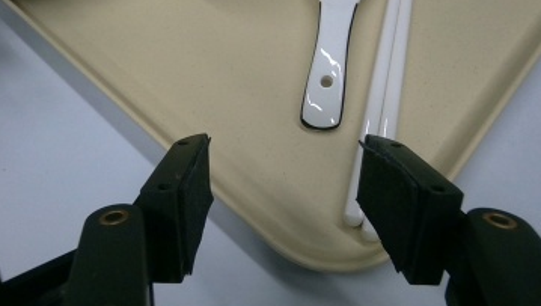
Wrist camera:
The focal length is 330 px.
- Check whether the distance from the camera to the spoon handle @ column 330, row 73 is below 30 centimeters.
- Yes
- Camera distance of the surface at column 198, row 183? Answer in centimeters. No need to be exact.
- Close to 9 centimeters.
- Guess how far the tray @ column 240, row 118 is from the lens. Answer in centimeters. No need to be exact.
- Roughly 19 centimeters.
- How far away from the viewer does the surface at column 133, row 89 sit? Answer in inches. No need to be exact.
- Maybe 8 inches.
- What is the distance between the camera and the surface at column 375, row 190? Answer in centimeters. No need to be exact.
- About 9 centimeters.
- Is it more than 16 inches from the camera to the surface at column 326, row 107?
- No
